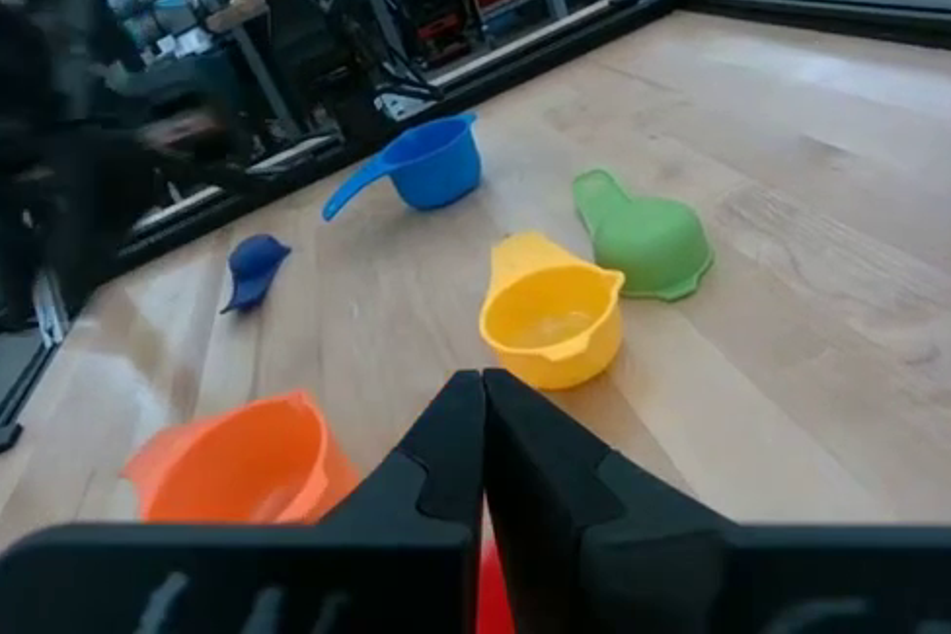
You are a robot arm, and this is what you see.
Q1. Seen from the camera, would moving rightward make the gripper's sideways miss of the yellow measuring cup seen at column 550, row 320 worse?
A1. No

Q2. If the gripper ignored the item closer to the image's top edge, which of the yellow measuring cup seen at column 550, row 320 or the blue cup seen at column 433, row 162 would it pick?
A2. The yellow measuring cup

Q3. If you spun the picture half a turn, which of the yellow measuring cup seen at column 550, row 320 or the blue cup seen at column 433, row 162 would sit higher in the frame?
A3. The yellow measuring cup

